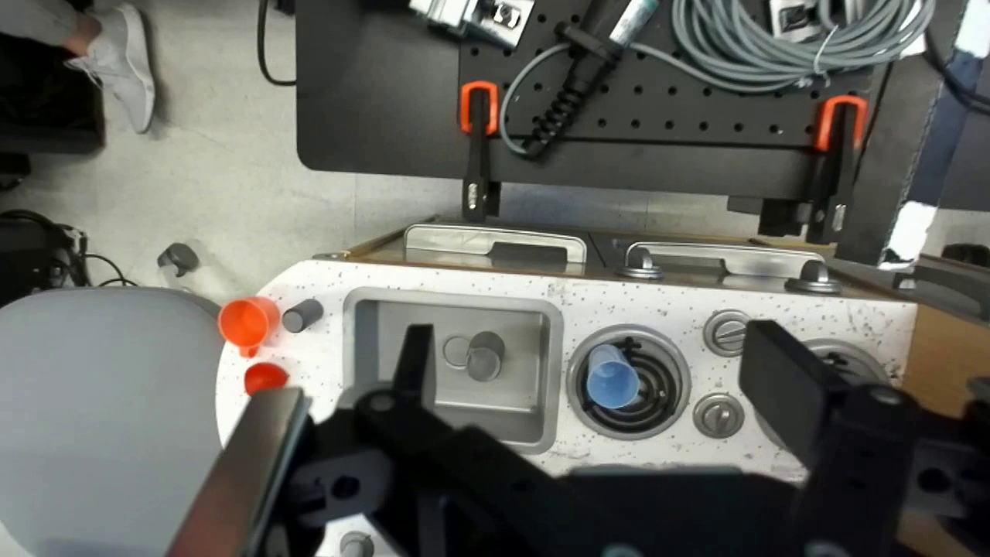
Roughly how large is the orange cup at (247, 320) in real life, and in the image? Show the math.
Physical span ~ 6.0 cm
Edge pixels: (231, 342), (264, 298)
Span in the image = sqrt((264 - 231)**2 + (342 - 298)**2) = 55 px
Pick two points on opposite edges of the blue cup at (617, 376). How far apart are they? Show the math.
Physical span ~ 4.8 cm
Edge pixels: (588, 376), (637, 376)
Span in the image = 637 - 588 = 49 px
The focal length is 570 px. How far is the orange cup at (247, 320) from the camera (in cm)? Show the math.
Depth = focal length * physical span / span in the image = 570 * 6.0 / 55 = 62.2 cm
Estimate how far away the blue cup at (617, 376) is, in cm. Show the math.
Depth = focal length * physical span / span in the image = 570 * 4.8 / 49 = 55.8 cm
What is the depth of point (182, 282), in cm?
125.0
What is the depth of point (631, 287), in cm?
62.9
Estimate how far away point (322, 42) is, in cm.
47.0
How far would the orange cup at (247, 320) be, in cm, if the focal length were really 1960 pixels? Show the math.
Depth = focal length * physical span / span in the image = 1960 * 6.0 / 55 = 213.8 cm
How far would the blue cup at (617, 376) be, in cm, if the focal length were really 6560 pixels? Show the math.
Depth = focal length * physical span / span in the image = 6560 * 4.8 / 49 = 642.6 cm
